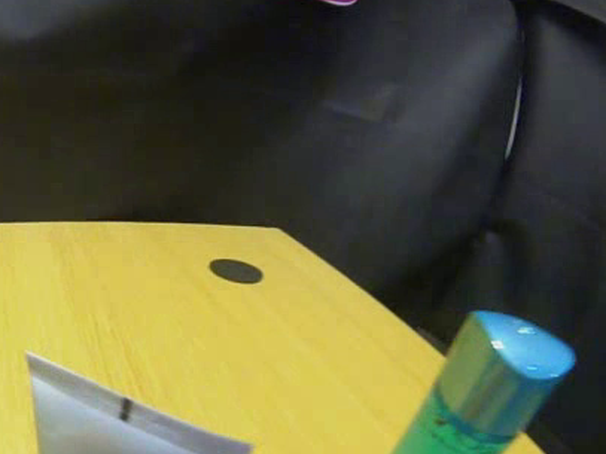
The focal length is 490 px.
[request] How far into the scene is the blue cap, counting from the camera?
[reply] approximately 124 mm
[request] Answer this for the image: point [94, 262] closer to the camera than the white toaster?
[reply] This image doesn't seem to have a white toaster in it.
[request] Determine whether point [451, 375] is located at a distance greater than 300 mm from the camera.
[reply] no
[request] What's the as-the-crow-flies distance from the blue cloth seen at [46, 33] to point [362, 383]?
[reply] I don't see any blue cloth in this image.
